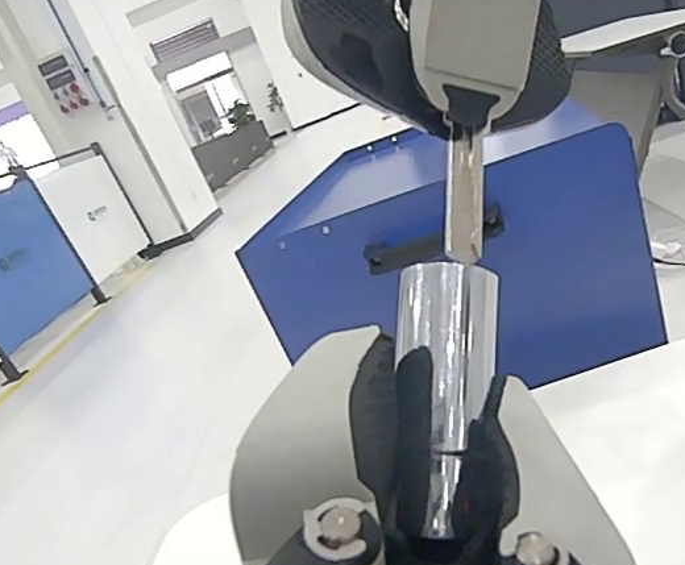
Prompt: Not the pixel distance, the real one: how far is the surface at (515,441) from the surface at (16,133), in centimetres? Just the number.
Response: 697.2

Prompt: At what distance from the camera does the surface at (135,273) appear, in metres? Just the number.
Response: 6.359

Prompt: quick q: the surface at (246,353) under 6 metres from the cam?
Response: Yes

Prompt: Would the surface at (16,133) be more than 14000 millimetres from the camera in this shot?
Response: No

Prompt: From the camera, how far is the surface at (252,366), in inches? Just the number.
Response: 110.4

